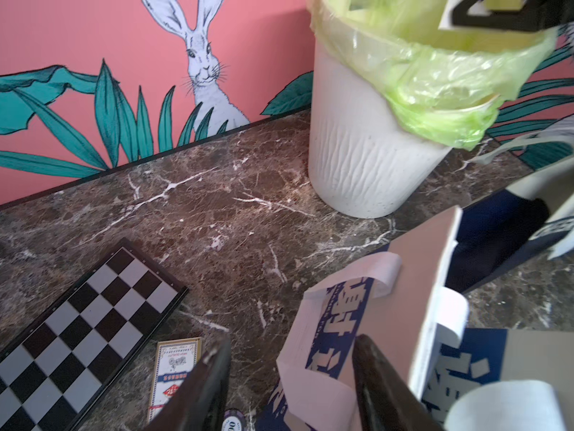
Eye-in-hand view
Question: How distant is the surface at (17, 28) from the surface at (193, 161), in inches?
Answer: 11.7 inches

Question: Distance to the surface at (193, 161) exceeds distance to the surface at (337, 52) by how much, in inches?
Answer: 10.9 inches

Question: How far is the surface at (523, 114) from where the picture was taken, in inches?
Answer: 23.3 inches

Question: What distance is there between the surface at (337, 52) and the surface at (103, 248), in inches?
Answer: 18.5 inches

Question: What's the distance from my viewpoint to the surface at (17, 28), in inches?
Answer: 12.9 inches

